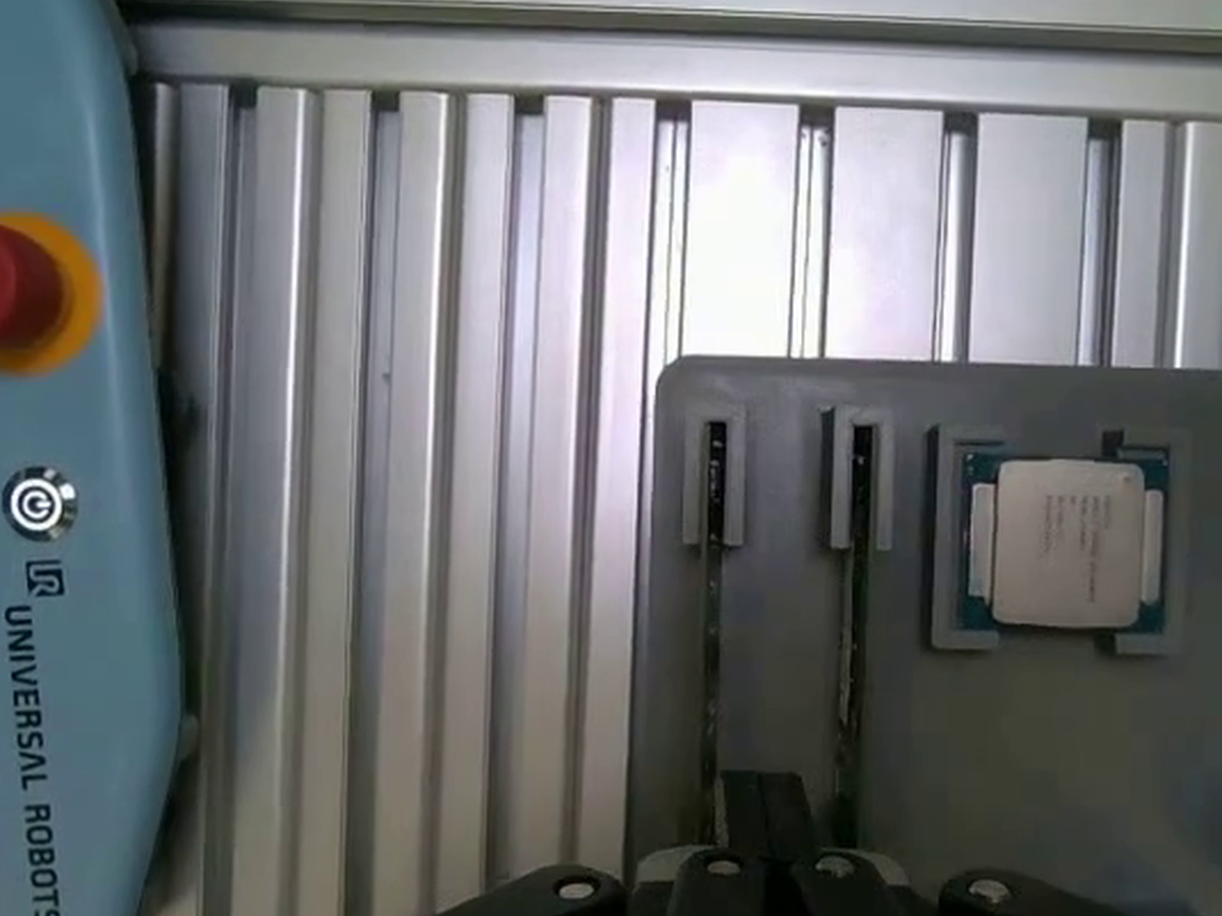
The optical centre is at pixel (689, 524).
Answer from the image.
<question>Where is the square silver processor chip located with respect to the camera? Answer as x, y, z in centimeters, with axes x right, y down, z forward.</question>
<answer>(9.6, -0.2, 22.7)</answer>
<question>Compute the position of the red button relative to the camera in centimeters. Axis convention: x right, y down, z forward.</question>
<answer>(-14.6, -5.0, 19.3)</answer>
